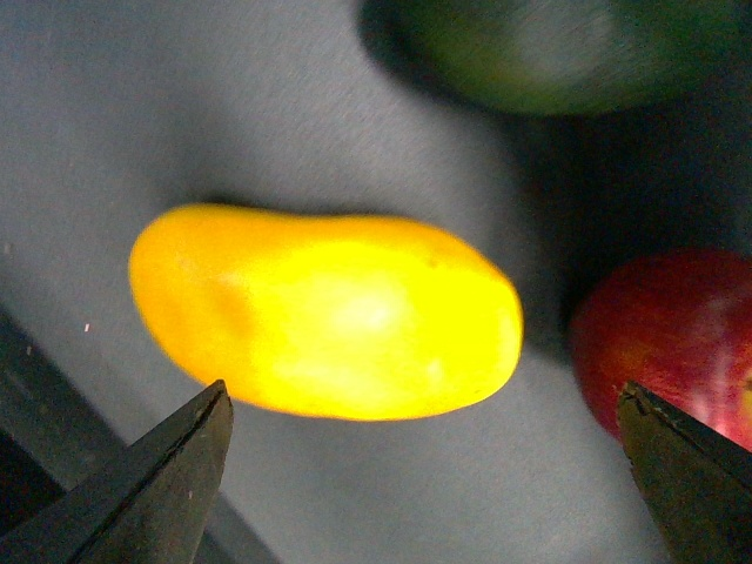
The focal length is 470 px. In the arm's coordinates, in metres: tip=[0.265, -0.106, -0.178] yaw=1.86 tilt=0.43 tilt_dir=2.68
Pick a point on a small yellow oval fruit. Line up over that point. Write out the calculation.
Small yellow oval fruit: at (367, 317)
Going straight down, the gripper lands at: (376, 351)
Offset right in the picture ≈ -0.003 m
Offset up in the picture ≈ 0.009 m
Picture right, in the arm's axes = (cos(yaw), sin(yaw)) = (cos(1.86), sin(1.86)) = (-0.285, 0.958)
Picture up, in the arm's axes = (-sin(yaw), cos(yaw)) = (-0.958, -0.285)
Move = offset right × picture right + offset up × picture up = -0.003 × (-0.285, 0.958) + 0.009 × (-0.958, -0.285) = (-0.008, -0.005) m
Goal = tip + move = (0.265, -0.106) + (-0.008, -0.005) = (0.257, -0.111) m
Length of the move = √((-0.008)² + (-0.005)²) = 0.009 m
Already lined up (within 0.02 m)? 0.009 < 0.02, so yes
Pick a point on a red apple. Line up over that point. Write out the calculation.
Red apple: at (664, 326)
Going straight down, the gripper lands at: (376, 351)
Offset right in the picture ≈ 0.088 m
Offset up in the picture ≈ 0.004 m
Picture right, in the arm's axes = (cos(yaw), sin(yaw)) = (cos(1.86), sin(1.86)) = (-0.285, 0.958)
Picture up, in the arm's axes = (-sin(yaw), cos(yaw)) = (-0.958, -0.285)
Move = offset right × picture right + offset up × picture up = 0.088 × (-0.285, 0.958) + 0.004 × (-0.958, -0.285) = (-0.029, 0.083) m
Goal = tip + move = (0.265, -0.106) + (-0.029, 0.083) = (0.236, -0.023) m
Length of the move = √((-0.029)² + 0.083²) = 0.088 m
Already lined up (within 0.02 m)? 0.088 ≥ 0.02, so no
